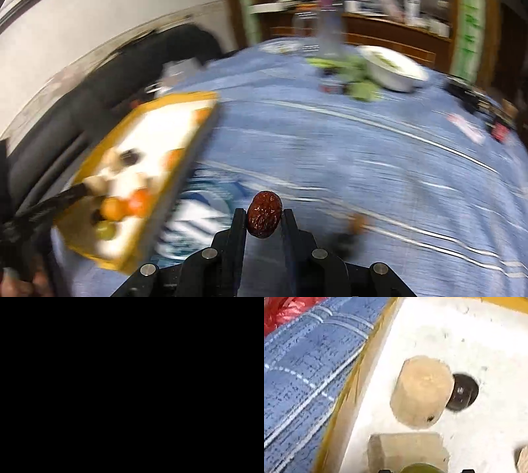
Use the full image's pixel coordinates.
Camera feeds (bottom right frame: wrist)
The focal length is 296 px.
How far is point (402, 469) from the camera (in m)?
0.135
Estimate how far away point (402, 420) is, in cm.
18.5
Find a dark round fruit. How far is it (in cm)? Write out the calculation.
Position in the image: (463, 392)
Endpoints: (459, 411), (467, 374)
Size in pixels = √((467 - 459)² + (411 - 374)²) = 38 px
Actual size ≈ 2.6 cm
Distance = focal length × actual size / size in pixels = 296 × 2.6 / 38 = 20.3 cm
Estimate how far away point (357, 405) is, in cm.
17.5
